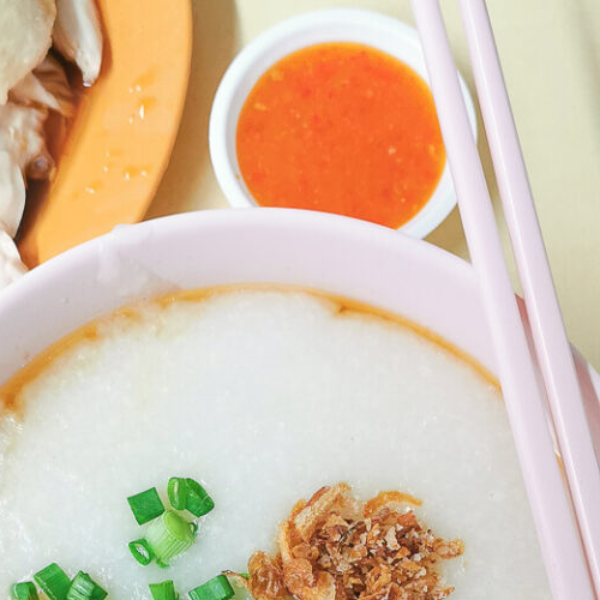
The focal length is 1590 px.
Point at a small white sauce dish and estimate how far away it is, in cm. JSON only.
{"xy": [295, 41], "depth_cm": 44.1}
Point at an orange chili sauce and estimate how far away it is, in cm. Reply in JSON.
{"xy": [342, 136], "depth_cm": 44.2}
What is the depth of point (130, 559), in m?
0.383
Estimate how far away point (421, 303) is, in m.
0.381
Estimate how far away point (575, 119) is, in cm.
44.8
